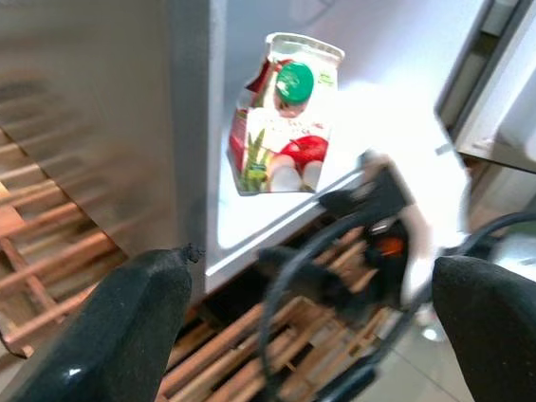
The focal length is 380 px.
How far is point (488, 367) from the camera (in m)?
0.077
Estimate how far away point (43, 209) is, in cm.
31.7
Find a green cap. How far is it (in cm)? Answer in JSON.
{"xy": [294, 80], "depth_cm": 27.5}
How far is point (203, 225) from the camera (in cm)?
22.9
